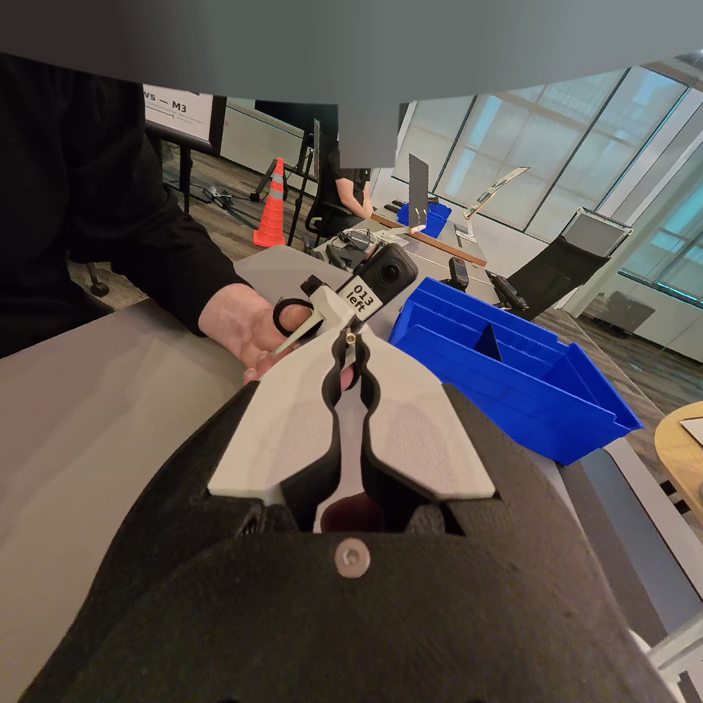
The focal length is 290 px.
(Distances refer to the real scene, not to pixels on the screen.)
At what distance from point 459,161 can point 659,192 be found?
252.5cm

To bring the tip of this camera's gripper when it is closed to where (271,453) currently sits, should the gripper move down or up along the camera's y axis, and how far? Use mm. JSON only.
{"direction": "down", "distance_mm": 33}

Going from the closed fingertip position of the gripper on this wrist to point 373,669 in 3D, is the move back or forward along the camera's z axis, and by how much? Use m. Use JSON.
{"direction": "back", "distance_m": 0.106}

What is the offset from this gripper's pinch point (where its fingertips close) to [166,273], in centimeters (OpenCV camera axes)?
(-21.3, -8.2, 19.4)

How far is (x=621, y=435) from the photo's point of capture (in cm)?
34.1

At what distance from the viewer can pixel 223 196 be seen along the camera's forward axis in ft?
10.376

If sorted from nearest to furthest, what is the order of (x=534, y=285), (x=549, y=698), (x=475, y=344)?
(x=549, y=698) → (x=475, y=344) → (x=534, y=285)

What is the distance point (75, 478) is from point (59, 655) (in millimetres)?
222

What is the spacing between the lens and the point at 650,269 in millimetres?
4172

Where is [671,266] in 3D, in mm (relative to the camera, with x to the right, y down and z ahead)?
(4457, -1185, 4105)

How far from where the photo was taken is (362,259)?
110.7 cm

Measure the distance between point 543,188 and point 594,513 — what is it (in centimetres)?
529.4

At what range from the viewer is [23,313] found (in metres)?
0.266

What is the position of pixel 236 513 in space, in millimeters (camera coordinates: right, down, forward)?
(-23, 33, 60)

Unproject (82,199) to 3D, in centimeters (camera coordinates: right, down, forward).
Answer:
(-26.8, -15.2, 29.3)

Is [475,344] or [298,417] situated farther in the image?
[475,344]

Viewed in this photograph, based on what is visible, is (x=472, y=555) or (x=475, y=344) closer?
(x=472, y=555)

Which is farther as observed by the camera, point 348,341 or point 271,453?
point 348,341

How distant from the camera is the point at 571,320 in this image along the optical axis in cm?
439.5

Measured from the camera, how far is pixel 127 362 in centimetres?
29.2

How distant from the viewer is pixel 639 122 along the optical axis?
3.702 metres

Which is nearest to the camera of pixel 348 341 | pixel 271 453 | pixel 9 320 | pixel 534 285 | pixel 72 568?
pixel 271 453

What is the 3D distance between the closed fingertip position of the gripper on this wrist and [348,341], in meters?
0.004

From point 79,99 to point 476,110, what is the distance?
5.208 metres

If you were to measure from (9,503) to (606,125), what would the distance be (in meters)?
5.838

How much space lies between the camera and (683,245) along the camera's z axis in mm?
3967

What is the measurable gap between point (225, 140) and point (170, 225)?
208.98 inches
